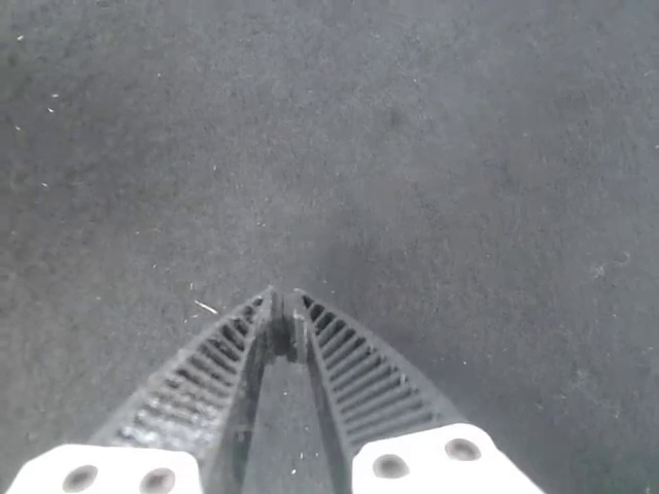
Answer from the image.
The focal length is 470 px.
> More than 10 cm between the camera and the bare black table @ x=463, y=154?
yep
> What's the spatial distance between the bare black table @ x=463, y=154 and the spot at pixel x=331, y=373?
approx. 10.2 cm
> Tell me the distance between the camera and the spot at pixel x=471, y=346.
approx. 15.5 cm
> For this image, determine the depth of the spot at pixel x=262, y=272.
approx. 16.1 cm
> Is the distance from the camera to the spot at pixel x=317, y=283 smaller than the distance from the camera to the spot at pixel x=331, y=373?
nope
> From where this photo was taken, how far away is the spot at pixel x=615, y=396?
approx. 15.1 cm
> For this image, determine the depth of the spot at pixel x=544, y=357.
approx. 15.3 cm
